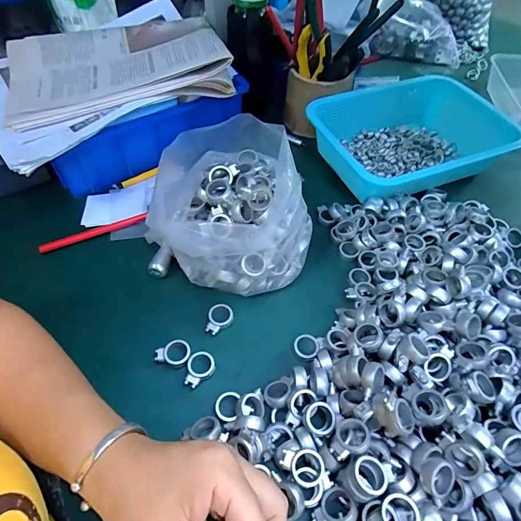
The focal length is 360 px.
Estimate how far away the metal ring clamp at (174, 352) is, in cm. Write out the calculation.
Edge pixels: (154, 352), (190, 352)
Actual size ≈ 3.6 cm
Apparent size = 190 - 154 = 36 px
Depth = focal length × actual size / apparent size = 360 × 3.6 / 36 = 36.0 cm
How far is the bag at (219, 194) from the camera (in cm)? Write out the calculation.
Edge pixels: (240, 113), (240, 295)
Actual size ≈ 20.1 cm
Apparent size = 295 - 113 = 182 px
Depth = focal length × actual size / apparent size = 360 × 20.1 / 182 = 39.8 cm
